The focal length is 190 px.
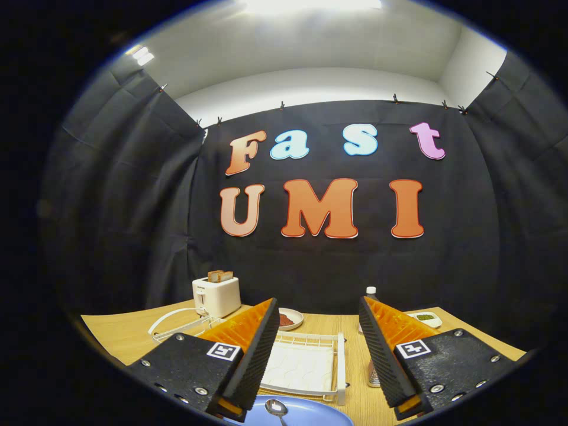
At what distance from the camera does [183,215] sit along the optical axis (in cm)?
107.1

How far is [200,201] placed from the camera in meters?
1.121

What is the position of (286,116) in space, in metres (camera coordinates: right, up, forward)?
(-0.009, 0.698, 1.092)

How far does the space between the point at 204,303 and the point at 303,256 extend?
1.582 feet

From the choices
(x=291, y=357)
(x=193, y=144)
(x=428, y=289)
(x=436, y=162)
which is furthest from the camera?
(x=193, y=144)

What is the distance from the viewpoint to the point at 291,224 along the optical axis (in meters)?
0.893

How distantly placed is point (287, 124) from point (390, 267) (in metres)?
1.050

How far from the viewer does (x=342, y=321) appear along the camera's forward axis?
0.562 m

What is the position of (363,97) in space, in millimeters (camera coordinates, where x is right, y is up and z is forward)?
(492, 921, 1014)

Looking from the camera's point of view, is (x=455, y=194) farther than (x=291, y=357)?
Yes

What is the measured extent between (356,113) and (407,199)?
656 mm

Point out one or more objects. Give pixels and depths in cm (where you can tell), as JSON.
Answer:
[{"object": "dish rack", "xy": [304, 365], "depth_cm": 29.8}, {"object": "spoon", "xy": [276, 408]}, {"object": "blue plate", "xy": [312, 413]}]

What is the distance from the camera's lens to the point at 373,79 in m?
1.058

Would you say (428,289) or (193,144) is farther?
(193,144)

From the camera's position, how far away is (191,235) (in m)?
1.090

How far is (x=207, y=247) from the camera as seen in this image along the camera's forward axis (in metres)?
1.029

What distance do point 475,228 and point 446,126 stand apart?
709 millimetres

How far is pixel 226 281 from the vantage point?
673 millimetres
